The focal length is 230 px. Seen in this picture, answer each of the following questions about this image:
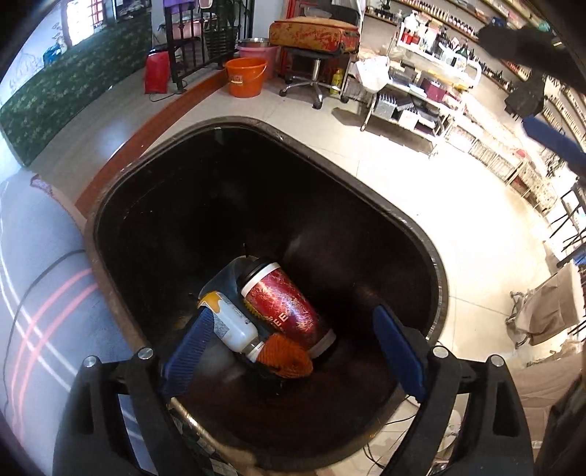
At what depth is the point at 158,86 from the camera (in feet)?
3.368

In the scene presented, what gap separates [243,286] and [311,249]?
13.7 cm

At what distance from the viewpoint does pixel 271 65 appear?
135.5 centimetres

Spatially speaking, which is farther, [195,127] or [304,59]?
[304,59]

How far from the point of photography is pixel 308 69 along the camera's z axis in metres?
1.388

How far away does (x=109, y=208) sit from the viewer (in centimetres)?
15.3

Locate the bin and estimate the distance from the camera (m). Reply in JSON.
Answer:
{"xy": [436, 263], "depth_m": 0.146}

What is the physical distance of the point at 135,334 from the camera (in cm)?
10.6

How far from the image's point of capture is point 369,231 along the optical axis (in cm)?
19.0

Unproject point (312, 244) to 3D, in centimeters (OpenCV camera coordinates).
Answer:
(2.2, -0.2, 27.2)

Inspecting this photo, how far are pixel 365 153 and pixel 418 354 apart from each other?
122.4 centimetres

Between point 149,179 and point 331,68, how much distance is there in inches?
68.43

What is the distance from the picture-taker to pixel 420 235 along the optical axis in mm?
156

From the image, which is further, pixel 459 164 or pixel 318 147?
pixel 459 164

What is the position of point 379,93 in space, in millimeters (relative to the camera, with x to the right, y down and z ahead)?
(502, -907, 1038)

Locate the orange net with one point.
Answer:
(287,357)

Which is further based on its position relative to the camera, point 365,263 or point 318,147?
point 318,147

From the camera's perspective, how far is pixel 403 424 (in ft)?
1.694
